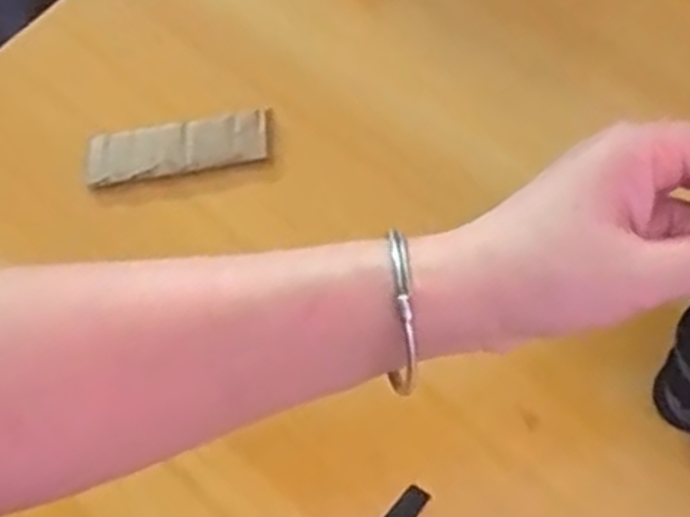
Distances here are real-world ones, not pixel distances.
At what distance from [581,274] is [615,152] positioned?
0.133 ft

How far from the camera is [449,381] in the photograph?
0.39m

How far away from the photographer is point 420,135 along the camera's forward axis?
1.475 ft

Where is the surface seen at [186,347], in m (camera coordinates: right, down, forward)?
(-0.046, 0.026, 0.292)

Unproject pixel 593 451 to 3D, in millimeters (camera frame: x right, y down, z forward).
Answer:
(101, 77, 373)

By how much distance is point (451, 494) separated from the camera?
374 mm

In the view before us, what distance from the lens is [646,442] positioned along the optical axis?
14.59 inches

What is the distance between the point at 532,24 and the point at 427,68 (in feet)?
0.20

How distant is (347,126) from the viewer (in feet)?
1.49

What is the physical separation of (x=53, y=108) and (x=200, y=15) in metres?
0.10

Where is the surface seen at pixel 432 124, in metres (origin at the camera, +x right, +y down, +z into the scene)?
(0.043, -0.066, 0.449)

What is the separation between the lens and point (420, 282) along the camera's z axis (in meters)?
0.29

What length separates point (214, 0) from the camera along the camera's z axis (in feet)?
1.77

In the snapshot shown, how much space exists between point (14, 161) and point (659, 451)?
14.65 inches

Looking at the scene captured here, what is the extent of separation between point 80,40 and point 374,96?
0.595 ft

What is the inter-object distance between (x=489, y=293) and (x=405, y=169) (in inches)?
6.73

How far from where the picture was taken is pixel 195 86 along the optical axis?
21.64 inches

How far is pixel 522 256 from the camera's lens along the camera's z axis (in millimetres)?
283
